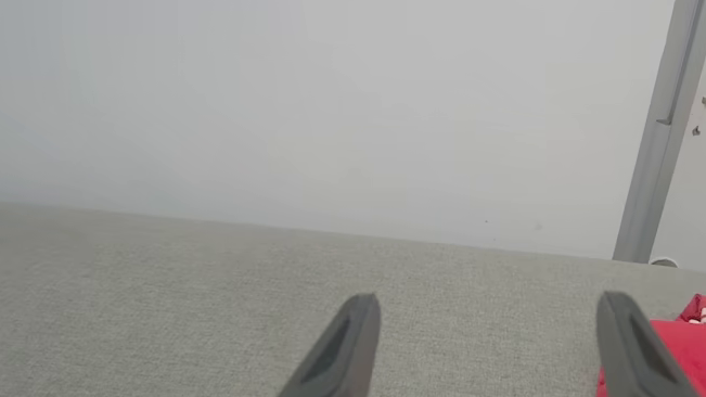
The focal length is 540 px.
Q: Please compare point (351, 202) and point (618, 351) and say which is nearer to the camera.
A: Point (618, 351)
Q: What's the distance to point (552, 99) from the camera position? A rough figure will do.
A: 59 cm
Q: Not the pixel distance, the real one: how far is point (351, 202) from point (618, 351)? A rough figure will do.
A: 60 cm
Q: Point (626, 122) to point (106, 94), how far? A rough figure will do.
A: 60 cm
